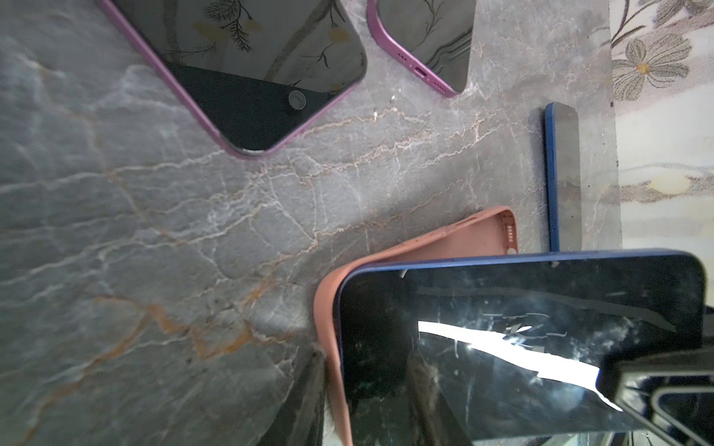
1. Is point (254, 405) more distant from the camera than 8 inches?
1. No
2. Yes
1.
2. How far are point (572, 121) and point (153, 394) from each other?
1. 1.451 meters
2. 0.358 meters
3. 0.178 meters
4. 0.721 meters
2.
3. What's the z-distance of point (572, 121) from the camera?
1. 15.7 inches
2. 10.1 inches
2.
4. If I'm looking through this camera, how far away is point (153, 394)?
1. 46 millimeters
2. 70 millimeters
2.
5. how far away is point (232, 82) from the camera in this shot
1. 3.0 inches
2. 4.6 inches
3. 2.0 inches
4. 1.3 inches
1.
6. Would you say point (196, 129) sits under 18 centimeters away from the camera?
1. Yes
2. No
1.
